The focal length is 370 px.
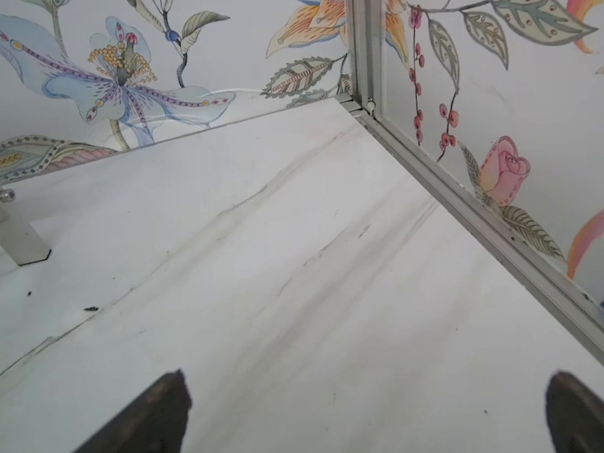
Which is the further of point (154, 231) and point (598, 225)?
point (154, 231)

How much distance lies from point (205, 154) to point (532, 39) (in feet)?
1.05

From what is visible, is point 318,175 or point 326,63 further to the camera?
point 326,63

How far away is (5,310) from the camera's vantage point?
0.29 metres

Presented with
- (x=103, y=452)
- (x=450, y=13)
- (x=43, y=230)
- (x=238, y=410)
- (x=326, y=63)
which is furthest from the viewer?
(x=326, y=63)

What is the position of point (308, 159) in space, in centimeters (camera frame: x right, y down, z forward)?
(0.9, -6.4, 37.0)

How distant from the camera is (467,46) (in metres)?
0.30

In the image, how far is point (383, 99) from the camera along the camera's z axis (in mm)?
489

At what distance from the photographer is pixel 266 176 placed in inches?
14.14

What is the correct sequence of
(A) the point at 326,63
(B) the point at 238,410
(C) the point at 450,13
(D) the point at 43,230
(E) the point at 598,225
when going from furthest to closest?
(A) the point at 326,63 → (D) the point at 43,230 → (C) the point at 450,13 → (E) the point at 598,225 → (B) the point at 238,410

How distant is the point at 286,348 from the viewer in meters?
0.23

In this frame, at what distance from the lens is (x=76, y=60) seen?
16.56 inches

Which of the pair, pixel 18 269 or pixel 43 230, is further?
pixel 43 230

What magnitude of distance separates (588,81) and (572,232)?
109 mm

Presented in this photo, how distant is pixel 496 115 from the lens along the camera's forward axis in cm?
29.7

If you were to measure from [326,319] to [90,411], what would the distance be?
0.430 feet

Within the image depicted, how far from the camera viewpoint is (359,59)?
461 millimetres

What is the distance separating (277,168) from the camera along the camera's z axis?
0.37 meters

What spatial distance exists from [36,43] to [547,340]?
0.51 m

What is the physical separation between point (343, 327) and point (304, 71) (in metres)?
0.36

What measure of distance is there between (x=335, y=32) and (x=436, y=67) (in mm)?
166

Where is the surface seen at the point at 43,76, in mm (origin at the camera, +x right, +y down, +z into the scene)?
(-264, -148, 422)

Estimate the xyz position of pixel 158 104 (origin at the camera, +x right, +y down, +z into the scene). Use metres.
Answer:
(-0.167, -0.139, 0.467)
